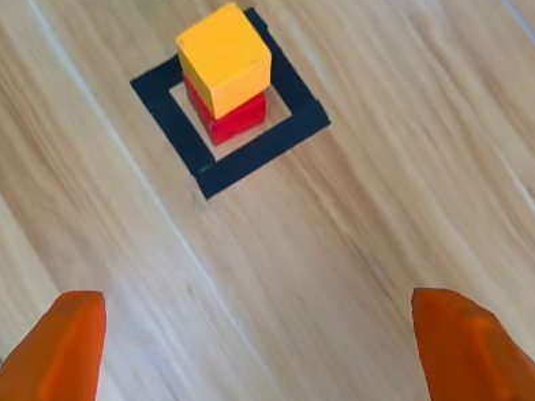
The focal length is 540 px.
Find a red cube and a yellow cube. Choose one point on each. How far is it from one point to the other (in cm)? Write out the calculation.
Red cube: pixel (249, 113), depth ≈ 34.7 cm
Yellow cube: pixel (225, 56), depth ≈ 29.6 cm
Gap across the image ≈ 2.2 cm
Depth gap = 34.7 − 29.6 = 5.1 cm
Straight-line distance = √(gap across the image² + depth gap²) = √(2.2² + 5.1²) = 5.6 cm
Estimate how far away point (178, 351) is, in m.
0.362
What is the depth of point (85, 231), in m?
0.369
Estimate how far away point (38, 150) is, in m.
0.374
